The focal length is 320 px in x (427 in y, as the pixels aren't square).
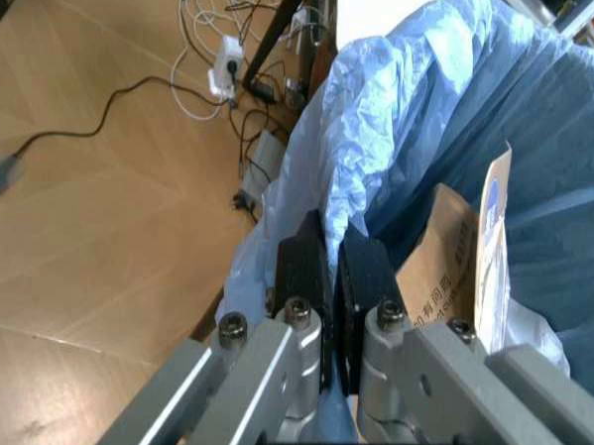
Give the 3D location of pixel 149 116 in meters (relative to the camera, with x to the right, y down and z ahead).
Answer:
(-0.481, -0.259, 1.049)

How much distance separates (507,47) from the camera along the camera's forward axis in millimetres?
147

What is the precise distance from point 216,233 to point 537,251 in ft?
2.988

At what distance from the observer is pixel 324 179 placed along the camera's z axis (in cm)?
11.1

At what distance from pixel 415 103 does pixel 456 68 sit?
0.019m

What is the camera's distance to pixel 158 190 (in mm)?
970

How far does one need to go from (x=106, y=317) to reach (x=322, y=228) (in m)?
0.837

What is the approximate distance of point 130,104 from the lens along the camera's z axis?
1.030 m

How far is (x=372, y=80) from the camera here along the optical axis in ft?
0.371

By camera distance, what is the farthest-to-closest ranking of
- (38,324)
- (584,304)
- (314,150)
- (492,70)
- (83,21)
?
(83,21), (38,324), (584,304), (492,70), (314,150)

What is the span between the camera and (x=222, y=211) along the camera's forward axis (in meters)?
1.055

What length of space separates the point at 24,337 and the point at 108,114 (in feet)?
1.712

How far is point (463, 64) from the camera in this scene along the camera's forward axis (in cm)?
13.5

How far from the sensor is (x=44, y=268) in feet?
2.478

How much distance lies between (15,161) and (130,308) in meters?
0.402

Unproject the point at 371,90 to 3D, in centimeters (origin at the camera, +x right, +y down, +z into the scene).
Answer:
(2.6, -3.4, 11.2)

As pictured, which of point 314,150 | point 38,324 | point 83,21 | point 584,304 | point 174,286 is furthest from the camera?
point 83,21

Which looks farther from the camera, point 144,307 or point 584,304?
point 144,307

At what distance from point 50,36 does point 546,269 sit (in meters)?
1.277

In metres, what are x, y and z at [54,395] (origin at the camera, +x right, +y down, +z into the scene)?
(-0.519, 0.278, 0.676)

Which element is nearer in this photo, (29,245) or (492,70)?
(492,70)

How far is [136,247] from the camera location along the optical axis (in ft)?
2.876

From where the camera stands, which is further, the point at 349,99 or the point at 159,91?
the point at 159,91
